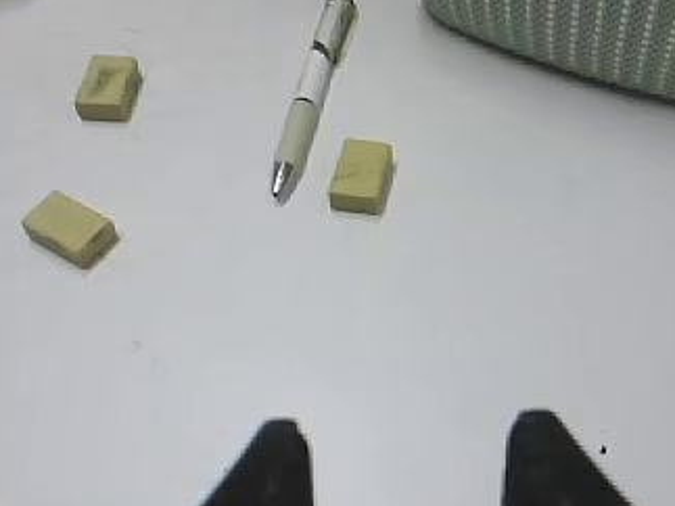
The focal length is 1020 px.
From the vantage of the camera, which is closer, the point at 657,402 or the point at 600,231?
the point at 657,402

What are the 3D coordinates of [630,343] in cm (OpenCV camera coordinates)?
(10.9, 3.4, 37.6)

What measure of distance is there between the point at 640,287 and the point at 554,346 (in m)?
0.04

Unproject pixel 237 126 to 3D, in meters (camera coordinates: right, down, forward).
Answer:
(-0.044, -0.056, 0.464)

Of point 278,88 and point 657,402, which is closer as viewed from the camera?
point 657,402

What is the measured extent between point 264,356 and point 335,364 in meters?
0.03

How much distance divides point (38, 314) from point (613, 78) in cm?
26.2

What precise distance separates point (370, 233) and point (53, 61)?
0.19m

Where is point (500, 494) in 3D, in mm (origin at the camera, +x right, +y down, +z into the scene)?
(55, 82, 344)

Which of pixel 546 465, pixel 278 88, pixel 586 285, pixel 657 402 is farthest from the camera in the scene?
pixel 278 88

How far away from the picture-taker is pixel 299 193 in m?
0.44

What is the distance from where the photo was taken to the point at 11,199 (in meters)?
0.45

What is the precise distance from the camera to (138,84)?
0.48 metres

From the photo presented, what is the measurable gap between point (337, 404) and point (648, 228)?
14.6 cm

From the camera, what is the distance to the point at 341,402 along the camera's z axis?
37.2 centimetres

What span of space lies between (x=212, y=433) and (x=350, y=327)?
6.5 cm

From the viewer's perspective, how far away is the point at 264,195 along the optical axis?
43.7 cm

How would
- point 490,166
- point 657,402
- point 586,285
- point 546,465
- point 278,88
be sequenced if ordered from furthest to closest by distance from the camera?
point 278,88 > point 490,166 > point 586,285 > point 657,402 > point 546,465

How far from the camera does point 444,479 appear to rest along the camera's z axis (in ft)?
1.15

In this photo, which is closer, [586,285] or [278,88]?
[586,285]

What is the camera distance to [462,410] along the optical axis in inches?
14.39

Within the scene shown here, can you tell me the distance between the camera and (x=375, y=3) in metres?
0.51

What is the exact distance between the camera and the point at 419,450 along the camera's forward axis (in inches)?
14.07
